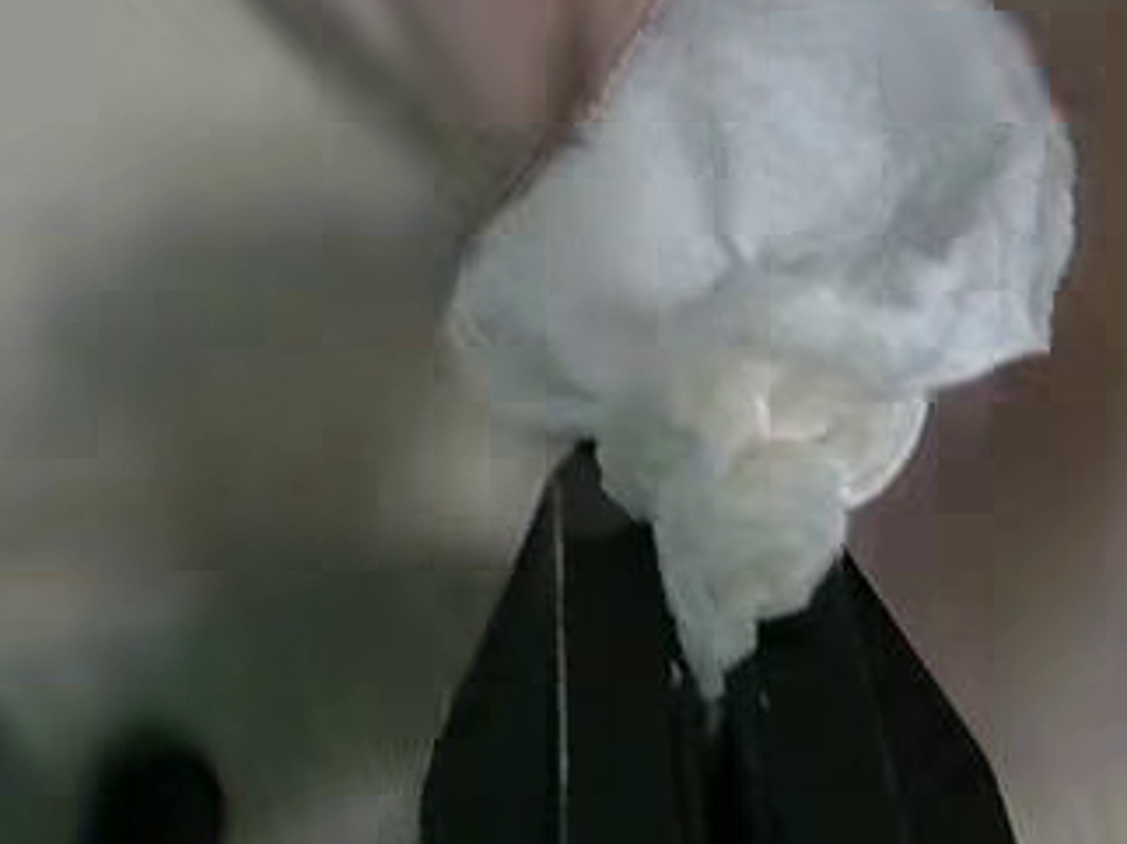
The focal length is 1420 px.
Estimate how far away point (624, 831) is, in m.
0.067
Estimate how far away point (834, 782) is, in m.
0.069
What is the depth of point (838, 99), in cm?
9.1
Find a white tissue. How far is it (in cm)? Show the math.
Position in the image: (806, 222)
Edges: (599, 114), (922, 415)
Apparent size = √((922 − 599)² + (415 − 114)²) = 442 px
Physical size ≈ 2.8 cm
Distance from the camera = focal length × physical size / apparent size = 1420 × 2.8 / 442 = 9.0 cm
